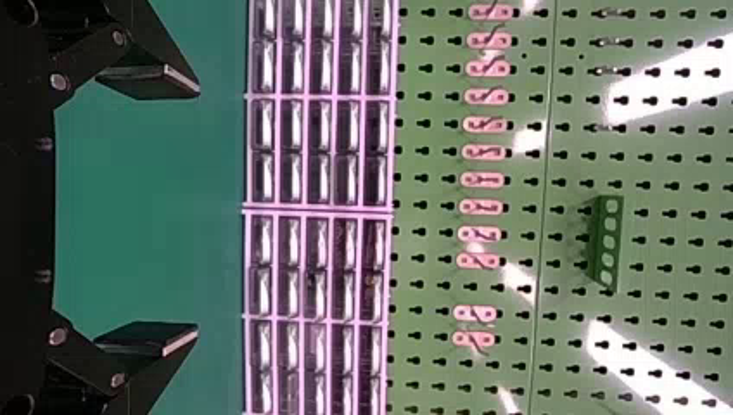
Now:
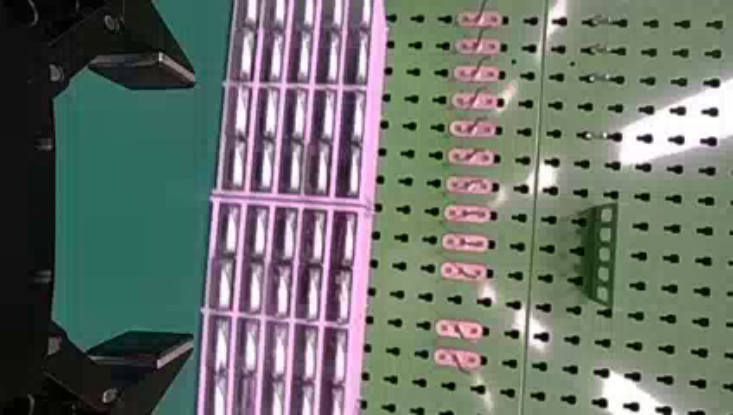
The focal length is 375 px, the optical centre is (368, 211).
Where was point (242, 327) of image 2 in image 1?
[283, 330]
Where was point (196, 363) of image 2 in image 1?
[240, 363]
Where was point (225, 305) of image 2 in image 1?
[265, 310]
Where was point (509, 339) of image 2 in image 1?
[520, 320]
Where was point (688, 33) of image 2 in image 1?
[693, 23]
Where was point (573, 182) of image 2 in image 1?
[580, 173]
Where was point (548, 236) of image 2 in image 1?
[556, 224]
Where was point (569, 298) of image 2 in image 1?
[575, 280]
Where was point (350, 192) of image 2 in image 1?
[378, 201]
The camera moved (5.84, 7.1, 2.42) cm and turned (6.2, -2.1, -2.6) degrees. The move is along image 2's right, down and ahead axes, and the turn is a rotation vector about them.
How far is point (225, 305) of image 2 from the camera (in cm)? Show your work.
Match in image 1: (265, 310)
Lens distortion: small
With the camera's turn undone = (265, 310) rotated by (-6.2, 2.1, 2.6) degrees = (271, 349)
Disparity in x = 271 - 225 = 46 px
Pixels from centre = 271 - 368 = -97 px
Depth = (focal length * move right - pixels from centre * move ahead) / disparity = (375 * 5.84 - (-97) * 2.42) / 46 = (2190 - (-234.74)) / 46 = 2424.74 / 46 = 52.7 cm
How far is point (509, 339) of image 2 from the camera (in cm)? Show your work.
Match in image 1: (520, 320)
Lens distortion: small
With the camera's turn undone = (520, 320) rotated by (-6.2, 2.1, 2.6) degrees = (536, 375)
Disparity in y = 375 - 339 = 36 px
Pixels from centre = 375 - 211 = 164 px
Depth = (focal length * move down - pixels from centre * move ahead) / disparity = (375 * 7.1 - 164 * 2.42) / 36 = (2662.5 - 396.88) / 36 = 2265.62 / 36 = 62.9 cm
